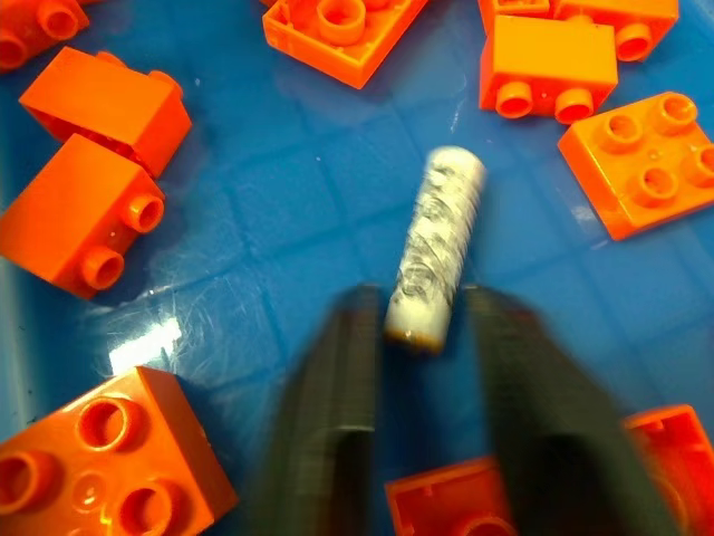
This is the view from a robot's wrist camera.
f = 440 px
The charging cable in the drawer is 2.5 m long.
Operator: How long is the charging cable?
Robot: 2.5 m
Operator: how far away is the point located at (434, 245) from the camera in this shot
Robot: 10.2 centimetres.
Operator: Find the depth of the spot at pixel (271, 283).
Robot: About 11.0 centimetres from the camera.
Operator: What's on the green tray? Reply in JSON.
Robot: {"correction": "The tray is blue, not green.", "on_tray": ["orange toy bricks", "whitish cylinder with dark markings"]}
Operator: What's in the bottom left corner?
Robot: An orange toy brick
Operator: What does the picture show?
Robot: Dark gripper fingers reach towards a whitish cylinder with dark markings on a blue surface, with orange toy bricks scattered around it.
Operator: i need the depth for the spot at pixel (548, 170)
Robot: Depth: 12.3 centimetres.
Operator: Need depth of the spot at pixel (440, 123) from the camera.
Robot: I'd say 12.7 centimetres.
